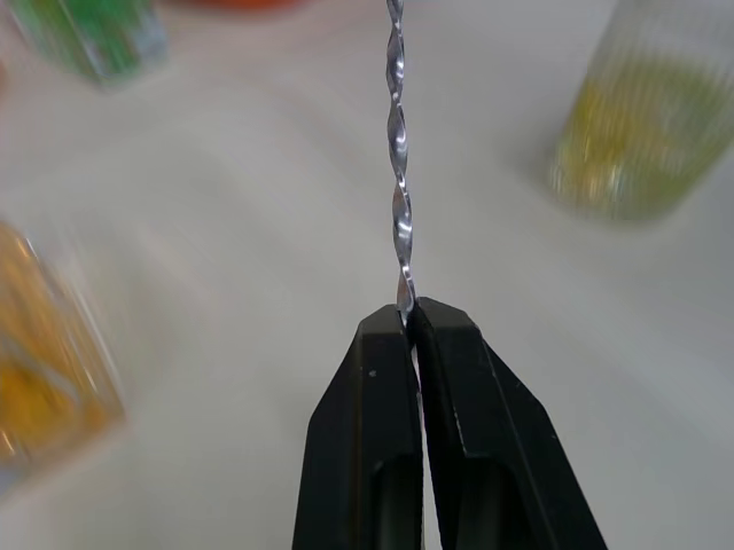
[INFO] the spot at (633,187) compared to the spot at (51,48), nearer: spot at (633,187)
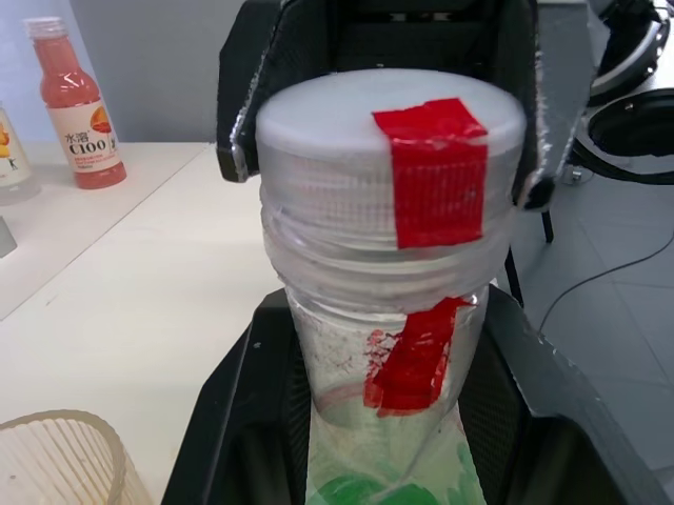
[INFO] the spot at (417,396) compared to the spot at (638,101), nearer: spot at (417,396)
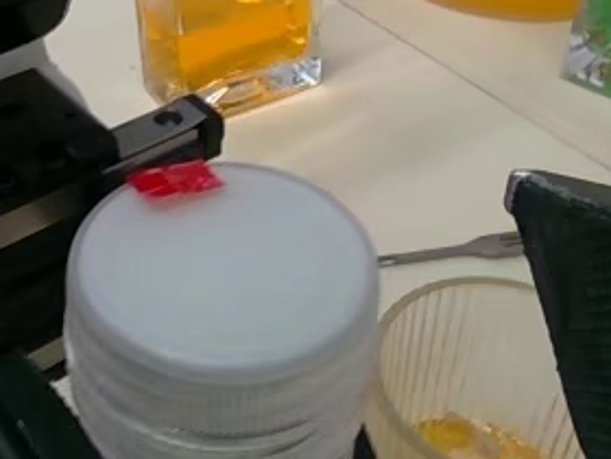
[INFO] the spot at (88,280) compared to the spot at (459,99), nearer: spot at (88,280)
